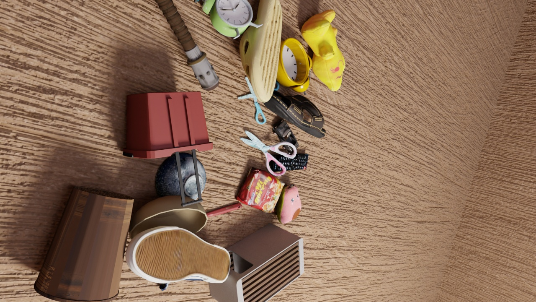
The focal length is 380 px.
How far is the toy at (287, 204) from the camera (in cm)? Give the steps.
Opposite edges: (296, 186), (282, 223)
Physical span across the view ≈ 11.2 cm
Span in pixels = √((296 - 282)² + (223 - 186)²) = 40 px
Distance = focal length · physical span / span in pixels = 380 · 11.2 / 40 = 106.4 cm
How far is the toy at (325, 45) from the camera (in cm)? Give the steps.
Opposite edges: (318, 13), (333, 91)
Physical span across the view ≈ 20.7 cm
Span in pixels = √((333 - 318)² + (91 - 13)²) = 79 px
Distance = focal length · physical span / span in pixels = 380 · 20.7 / 79 = 99.6 cm
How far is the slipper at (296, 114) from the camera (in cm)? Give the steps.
Opposite edges: (269, 99), (325, 133)
Physical span across the view ≈ 16.4 cm
Span in pixels = √((325 - 269)² + (133 - 99)²) = 66 px
Distance = focal length · physical span / span in pixels = 380 · 16.4 / 66 = 94.4 cm
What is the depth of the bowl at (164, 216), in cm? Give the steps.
Opposite edges: (130, 223), (207, 217)
Physical span across the view ≈ 15.3 cm
Span in pixels = √((207 - 130)² + (223 - 217)²) = 77 px
Distance = focal length · physical span / span in pixels = 380 · 15.3 / 77 = 75.5 cm
